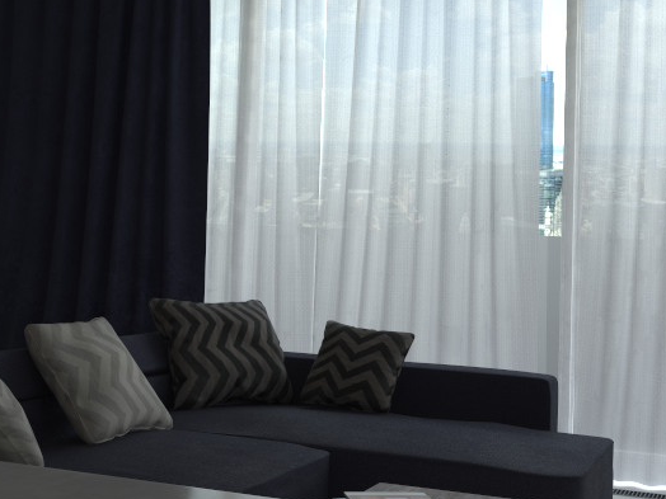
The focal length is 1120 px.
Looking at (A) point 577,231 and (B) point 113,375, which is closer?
(B) point 113,375

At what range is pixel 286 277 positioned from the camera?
18.7ft

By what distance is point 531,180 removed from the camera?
5.23 m

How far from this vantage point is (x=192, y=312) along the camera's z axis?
15.5ft

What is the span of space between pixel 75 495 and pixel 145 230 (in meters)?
4.88

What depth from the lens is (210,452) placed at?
3689 millimetres

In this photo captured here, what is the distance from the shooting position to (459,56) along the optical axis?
17.6ft

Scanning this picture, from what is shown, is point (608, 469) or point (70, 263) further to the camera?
point (70, 263)

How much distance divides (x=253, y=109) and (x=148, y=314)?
3.95ft

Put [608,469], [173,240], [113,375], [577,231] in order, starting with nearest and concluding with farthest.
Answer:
[113,375] → [608,469] → [577,231] → [173,240]

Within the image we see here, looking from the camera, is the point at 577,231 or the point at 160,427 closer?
the point at 160,427

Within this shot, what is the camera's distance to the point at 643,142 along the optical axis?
4.98 m

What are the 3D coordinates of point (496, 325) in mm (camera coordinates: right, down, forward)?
(755, 348, 5255)

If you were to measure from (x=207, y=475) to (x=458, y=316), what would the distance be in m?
2.24

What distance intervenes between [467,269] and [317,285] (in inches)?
30.2

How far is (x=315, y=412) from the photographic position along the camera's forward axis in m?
4.52

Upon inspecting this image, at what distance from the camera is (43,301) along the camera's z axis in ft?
20.3

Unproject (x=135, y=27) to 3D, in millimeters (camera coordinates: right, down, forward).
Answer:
(-1056, -1185, 5903)

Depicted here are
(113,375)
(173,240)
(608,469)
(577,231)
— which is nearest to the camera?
(113,375)

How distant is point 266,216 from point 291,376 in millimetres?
1066

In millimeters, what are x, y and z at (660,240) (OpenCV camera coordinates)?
(1441, -42, 4971)

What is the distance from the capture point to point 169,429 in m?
4.10

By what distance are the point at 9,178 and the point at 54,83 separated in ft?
1.91
